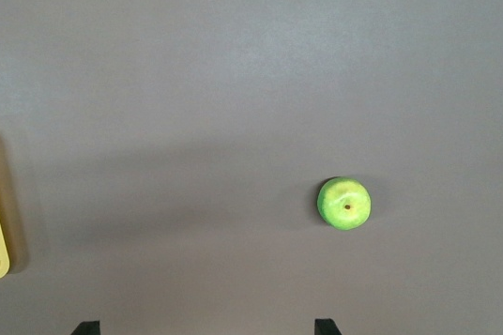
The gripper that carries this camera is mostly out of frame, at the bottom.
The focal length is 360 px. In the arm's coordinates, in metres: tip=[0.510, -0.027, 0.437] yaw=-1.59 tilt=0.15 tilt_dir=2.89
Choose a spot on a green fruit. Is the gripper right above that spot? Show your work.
Green fruit: pixel (343, 200)
Going straight down, the gripper lands at: (232, 160)
Offset right in the picture: about 0.169 m
Offset up in the picture: about -0.051 m
Picture right, in the arm's axes = (cos(yaw), sin(yaw)) = (cos(-1.59), sin(-1.59)) = (-0.019, -1.000)
Picture up, in the arm's axes = (-sin(yaw), cos(yaw)) = (1.000, -0.019)
Move = offset right * picture right + offset up * picture up = 0.169 * (-0.019, -1.000) + (-0.051) * (1.000, -0.019) = (-0.054, -0.168) m
Goal = tip + move = (0.510, -0.027) + (-0.054, -0.168) = (0.456, -0.195) m
Length of the move = sqrt((-0.054)^2 + (-0.168)^2) = 0.176 m
Lined up (within 0.02 m)? 0.176 >= 0.02, so no
